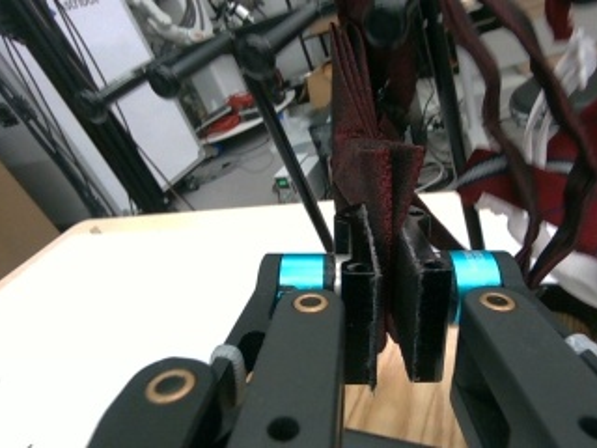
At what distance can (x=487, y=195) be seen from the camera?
0.120m

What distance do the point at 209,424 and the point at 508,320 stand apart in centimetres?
4.8

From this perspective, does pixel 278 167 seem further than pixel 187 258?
Yes

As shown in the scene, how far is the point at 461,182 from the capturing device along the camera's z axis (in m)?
0.122

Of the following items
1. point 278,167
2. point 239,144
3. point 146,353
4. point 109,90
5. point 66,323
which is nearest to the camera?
point 109,90

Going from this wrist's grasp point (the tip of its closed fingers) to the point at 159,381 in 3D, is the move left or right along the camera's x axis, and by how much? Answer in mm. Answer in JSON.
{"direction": "left", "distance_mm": 39}

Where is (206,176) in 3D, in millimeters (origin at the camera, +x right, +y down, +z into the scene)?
(-573, -299, 2611)

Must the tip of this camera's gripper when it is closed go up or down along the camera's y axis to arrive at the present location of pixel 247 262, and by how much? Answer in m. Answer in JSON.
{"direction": "down", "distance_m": 0.028}

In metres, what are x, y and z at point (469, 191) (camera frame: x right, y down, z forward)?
(0.054, -0.010, 0.123)

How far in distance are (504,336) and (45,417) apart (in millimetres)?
360

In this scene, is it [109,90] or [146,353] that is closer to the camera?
[109,90]

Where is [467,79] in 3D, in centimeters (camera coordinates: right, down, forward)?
(66.1, -56.7, 152.6)

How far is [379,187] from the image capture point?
0.318 feet

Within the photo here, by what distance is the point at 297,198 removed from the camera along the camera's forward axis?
179.9cm

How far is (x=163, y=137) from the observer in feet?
7.733

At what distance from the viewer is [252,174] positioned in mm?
2358

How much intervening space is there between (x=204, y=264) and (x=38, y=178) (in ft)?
7.114

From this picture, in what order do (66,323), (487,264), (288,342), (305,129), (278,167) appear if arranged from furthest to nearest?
(305,129) > (278,167) > (66,323) > (487,264) > (288,342)

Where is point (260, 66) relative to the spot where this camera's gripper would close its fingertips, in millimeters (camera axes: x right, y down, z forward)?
(-32, -59, 20)

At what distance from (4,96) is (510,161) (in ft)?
4.439

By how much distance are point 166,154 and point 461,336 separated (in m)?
2.452

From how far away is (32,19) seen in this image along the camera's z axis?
3.795 feet

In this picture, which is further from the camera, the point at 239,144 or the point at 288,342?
the point at 239,144

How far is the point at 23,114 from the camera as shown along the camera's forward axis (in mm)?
1184

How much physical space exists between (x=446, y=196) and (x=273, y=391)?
357 mm

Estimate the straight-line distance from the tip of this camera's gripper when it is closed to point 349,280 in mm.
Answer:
29

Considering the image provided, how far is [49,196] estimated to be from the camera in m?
2.240
